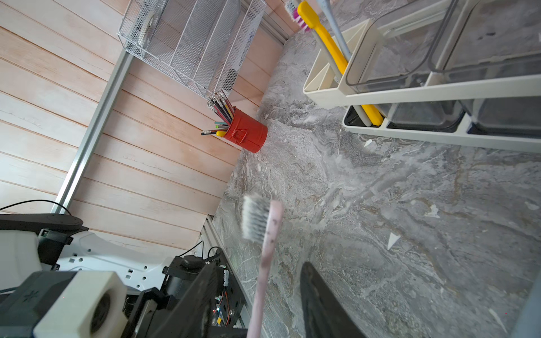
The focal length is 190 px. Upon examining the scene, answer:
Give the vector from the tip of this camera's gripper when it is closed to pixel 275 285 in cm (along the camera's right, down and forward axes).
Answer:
(2.8, 15.1, 24.9)

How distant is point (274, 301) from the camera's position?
332 millimetres

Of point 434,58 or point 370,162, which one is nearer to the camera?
point 434,58

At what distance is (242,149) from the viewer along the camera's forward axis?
28.04 inches

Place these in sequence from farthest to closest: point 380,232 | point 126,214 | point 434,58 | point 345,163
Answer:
point 126,214
point 345,163
point 380,232
point 434,58

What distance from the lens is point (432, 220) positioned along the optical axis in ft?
0.640

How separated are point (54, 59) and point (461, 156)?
878 millimetres

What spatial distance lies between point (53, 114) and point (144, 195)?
0.318 meters

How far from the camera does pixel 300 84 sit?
1.711ft

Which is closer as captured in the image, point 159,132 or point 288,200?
point 288,200

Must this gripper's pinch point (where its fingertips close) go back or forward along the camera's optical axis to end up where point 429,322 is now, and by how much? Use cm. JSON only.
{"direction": "forward", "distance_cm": 7.7}

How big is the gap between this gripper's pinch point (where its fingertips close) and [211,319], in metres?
0.029

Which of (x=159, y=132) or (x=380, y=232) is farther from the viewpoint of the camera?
(x=159, y=132)

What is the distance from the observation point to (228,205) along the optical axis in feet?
2.076

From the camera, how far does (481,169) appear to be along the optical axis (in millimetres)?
178

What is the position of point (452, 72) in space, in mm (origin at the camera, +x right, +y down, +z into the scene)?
(137, -62, 133)

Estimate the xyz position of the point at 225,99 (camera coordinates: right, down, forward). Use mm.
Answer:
(-93, -169, 511)

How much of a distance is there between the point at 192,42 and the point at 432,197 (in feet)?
2.185

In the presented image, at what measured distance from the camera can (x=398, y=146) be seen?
0.248 m

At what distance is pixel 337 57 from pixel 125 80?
639 mm

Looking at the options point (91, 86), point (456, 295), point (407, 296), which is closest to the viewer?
point (456, 295)

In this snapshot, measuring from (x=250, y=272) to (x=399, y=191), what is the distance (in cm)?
32.8

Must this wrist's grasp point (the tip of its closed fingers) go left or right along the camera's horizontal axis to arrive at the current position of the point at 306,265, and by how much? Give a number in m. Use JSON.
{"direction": "right", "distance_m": 0.021}

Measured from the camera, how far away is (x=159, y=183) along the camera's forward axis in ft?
2.161

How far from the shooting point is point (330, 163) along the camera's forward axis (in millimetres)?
334

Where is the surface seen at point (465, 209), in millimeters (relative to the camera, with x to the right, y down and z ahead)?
(195, 37, 178)

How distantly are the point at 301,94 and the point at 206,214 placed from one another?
53.5 cm
